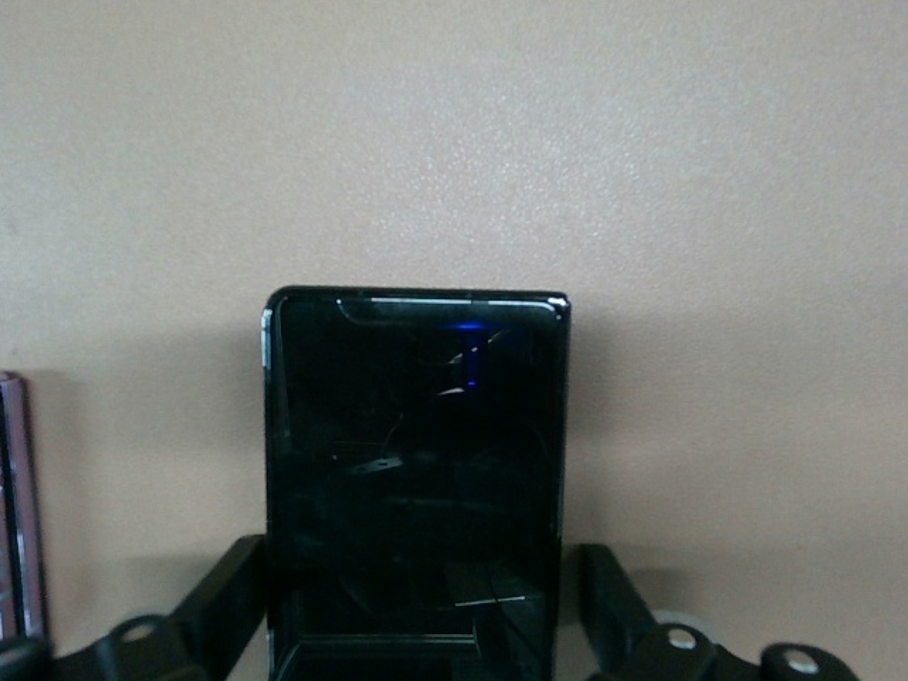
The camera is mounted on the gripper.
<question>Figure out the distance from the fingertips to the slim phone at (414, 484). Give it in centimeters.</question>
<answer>4.8 cm.</answer>
